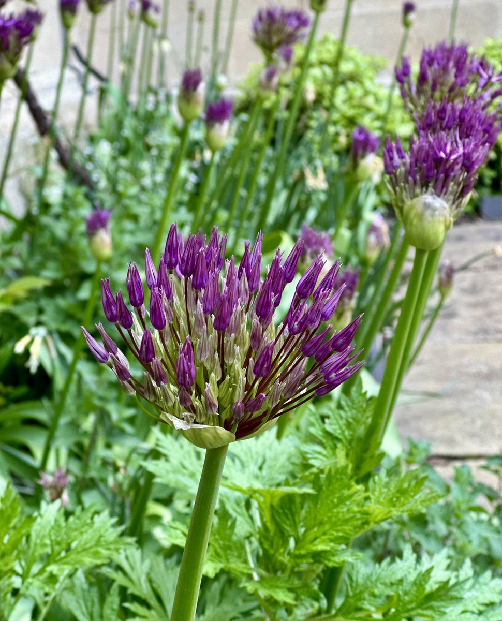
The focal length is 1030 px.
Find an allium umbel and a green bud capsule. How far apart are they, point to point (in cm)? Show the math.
Allium umbel: pixel (224, 336), depth ≈ 28.3 cm
Green bud capsule: pixel (427, 221), depth ≈ 34.9 cm
Offset across the image ≈ 7.7 cm
Depth offset = 34.9 − 28.3 = 6.6 cm
Total distance = √(offset across the image² + depth offset²) = √(7.7² + 6.6²) = 10.1 cm
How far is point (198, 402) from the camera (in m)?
0.281
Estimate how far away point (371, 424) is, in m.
0.371
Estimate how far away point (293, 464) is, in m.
0.405
